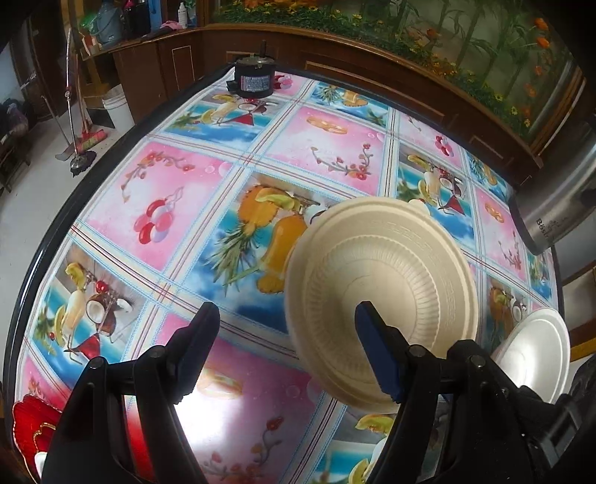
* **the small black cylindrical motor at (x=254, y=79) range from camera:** 0.254 m
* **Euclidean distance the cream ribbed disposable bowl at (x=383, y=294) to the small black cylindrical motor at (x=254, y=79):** 0.304 m
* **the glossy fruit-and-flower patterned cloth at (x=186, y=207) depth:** 0.190 m
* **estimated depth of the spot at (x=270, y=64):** 0.244 m
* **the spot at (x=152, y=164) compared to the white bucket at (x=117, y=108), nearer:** the spot at (x=152, y=164)
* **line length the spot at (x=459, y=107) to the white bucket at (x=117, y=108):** 2.022 m
